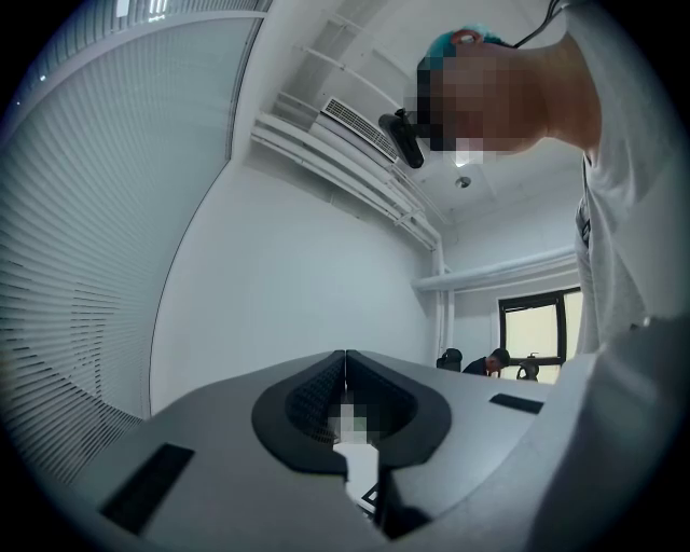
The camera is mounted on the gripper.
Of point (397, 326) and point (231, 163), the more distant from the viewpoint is point (397, 326).
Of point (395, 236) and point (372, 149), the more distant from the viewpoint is point (395, 236).
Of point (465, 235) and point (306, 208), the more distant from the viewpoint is point (465, 235).
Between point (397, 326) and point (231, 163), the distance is 2.47 metres.
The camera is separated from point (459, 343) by 1.95 metres.
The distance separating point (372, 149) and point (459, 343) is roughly 2.67 metres.
